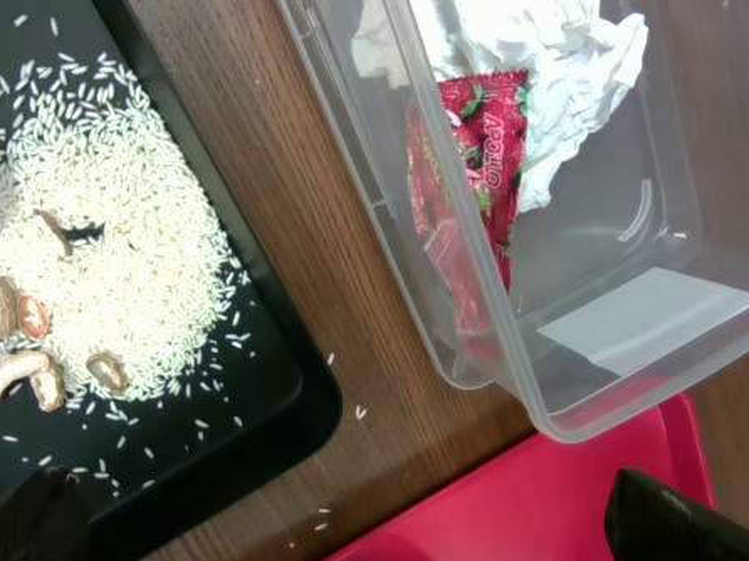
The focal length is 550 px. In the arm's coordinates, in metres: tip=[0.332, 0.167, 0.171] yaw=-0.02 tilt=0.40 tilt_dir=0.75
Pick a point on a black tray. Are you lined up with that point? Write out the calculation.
Black tray: pixel (281, 392)
Going straight down, the gripper lands at: (237, 307)
Offset right in the image ≈ 0.021 m
Offset up in the image ≈ -0.046 m
Image right, in the arm's axes = (cos(yaw), sin(yaw)) = (cos(-0.02), sin(-0.02)) = (1.000, -0.020)
Image up, in the arm's axes = (-sin(yaw), cos(yaw)) = (0.020, 1.000)
Move = offset right * image right + offset up * image up = 0.021 * (1.000, -0.020) + (-0.046) * (0.020, 1.000) = (0.020, -0.046) m
New position = tip + move = (0.332, 0.167) + (0.020, -0.046) = (0.352, 0.121) m
Length of the move = sqrt(0.020^2 + (-0.046)^2) = 0.050 m
Lined up (within 0.02 m)? 0.050 >= 0.02, so no
